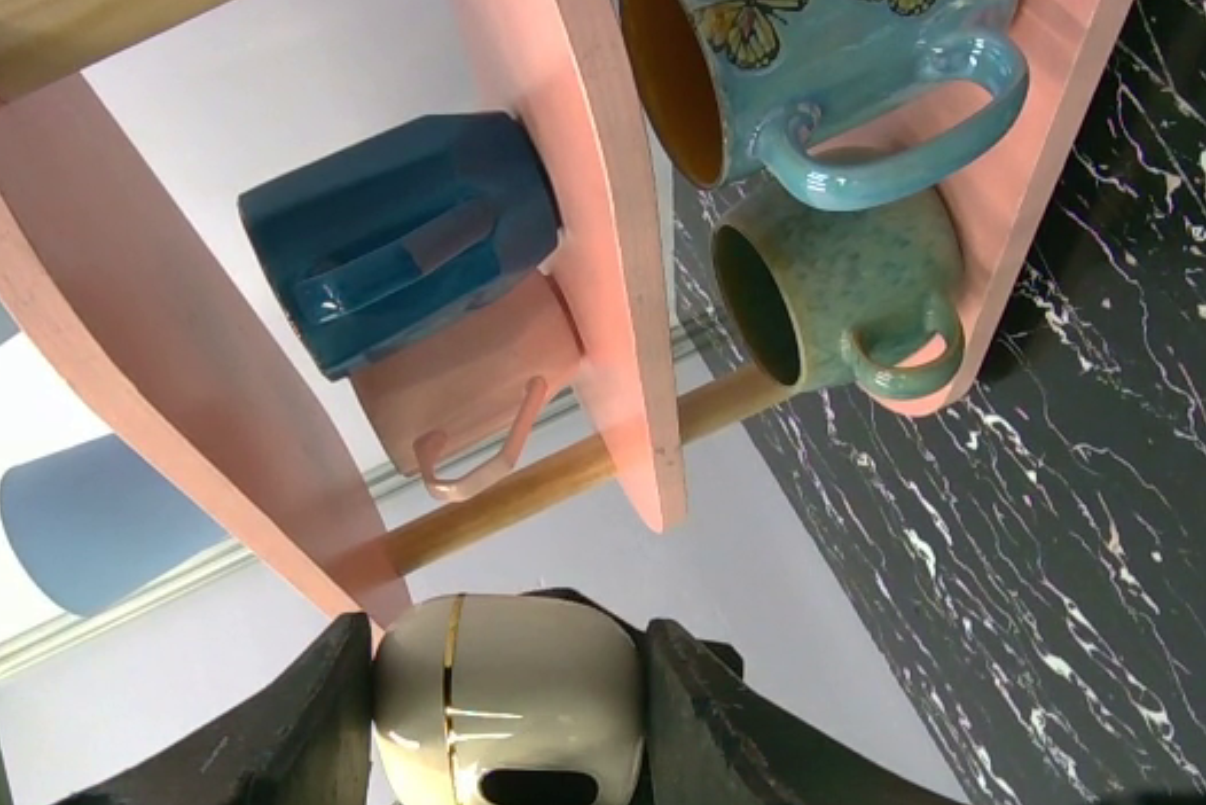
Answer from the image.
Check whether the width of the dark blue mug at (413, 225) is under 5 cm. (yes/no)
No.
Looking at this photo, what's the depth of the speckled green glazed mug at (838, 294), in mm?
386
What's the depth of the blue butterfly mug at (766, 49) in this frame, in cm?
28.3
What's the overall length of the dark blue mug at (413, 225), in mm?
111
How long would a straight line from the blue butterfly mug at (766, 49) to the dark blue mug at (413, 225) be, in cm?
13.4
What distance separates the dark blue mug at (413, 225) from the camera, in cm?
33.0
